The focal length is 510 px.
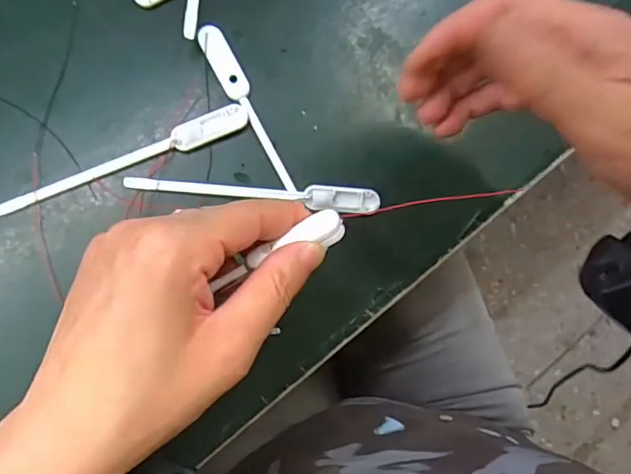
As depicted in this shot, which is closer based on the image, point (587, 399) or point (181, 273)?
point (181, 273)

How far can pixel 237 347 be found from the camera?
7.34 inches

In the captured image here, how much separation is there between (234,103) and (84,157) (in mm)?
90

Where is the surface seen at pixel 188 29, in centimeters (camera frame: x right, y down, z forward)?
(-7.0, -11.5, 28.4)

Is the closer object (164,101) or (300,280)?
(300,280)

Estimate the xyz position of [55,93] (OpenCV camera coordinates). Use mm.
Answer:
(-146, -81, 288)

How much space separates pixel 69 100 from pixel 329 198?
158 millimetres

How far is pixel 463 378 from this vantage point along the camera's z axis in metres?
0.46

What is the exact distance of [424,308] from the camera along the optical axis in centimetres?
46.1

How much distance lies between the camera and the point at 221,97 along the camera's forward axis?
0.30 metres

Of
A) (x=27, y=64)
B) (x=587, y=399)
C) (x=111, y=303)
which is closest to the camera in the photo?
(x=111, y=303)

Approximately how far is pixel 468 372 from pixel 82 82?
386 mm

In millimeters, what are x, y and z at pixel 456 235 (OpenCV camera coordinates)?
(88, -1, 319)

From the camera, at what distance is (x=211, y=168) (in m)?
0.30

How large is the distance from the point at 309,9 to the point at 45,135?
171 millimetres

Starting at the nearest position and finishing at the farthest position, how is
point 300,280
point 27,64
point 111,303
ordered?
point 111,303 < point 300,280 < point 27,64

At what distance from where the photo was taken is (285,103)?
12.09 inches

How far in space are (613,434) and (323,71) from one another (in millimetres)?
1222

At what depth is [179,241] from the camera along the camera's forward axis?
0.17m

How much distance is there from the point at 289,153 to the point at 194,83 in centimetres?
6.9

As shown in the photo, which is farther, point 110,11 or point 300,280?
point 110,11

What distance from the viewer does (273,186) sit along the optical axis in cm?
30.4

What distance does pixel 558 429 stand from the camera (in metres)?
1.08
